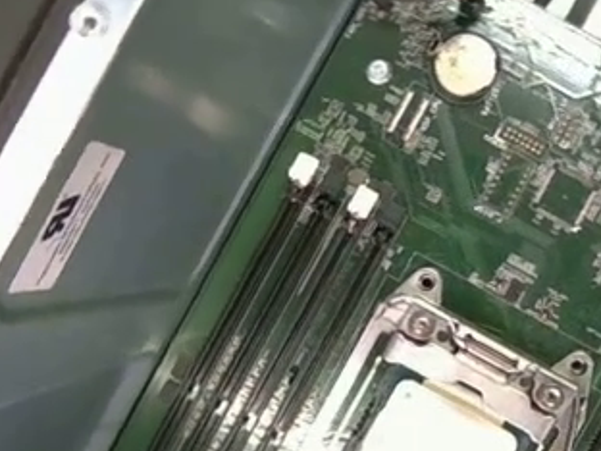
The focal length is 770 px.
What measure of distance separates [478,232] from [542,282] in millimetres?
26

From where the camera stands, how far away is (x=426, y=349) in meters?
0.23

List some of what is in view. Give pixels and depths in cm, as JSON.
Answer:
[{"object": "cpu cover", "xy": [465, 342], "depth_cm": 23.5}]

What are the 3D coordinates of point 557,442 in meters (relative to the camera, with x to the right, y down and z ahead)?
(0.081, 0.069, 0.232)

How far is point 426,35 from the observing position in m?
0.25

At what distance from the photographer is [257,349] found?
24.7 cm

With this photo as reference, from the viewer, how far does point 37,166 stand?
0.10 meters

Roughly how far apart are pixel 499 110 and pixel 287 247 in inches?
3.19

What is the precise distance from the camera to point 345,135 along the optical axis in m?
0.25

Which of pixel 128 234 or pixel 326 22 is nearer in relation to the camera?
pixel 128 234

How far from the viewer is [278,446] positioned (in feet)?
0.81

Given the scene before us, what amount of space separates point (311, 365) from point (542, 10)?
136 millimetres

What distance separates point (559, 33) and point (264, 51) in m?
0.10

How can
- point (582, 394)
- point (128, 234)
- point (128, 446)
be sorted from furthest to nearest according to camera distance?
point (128, 446) → point (582, 394) → point (128, 234)

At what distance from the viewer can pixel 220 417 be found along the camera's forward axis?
24.9 centimetres

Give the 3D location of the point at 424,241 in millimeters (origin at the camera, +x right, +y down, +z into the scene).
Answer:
(40, 5, 243)

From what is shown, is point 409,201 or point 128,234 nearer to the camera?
point 128,234

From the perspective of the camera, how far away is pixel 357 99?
0.815 feet
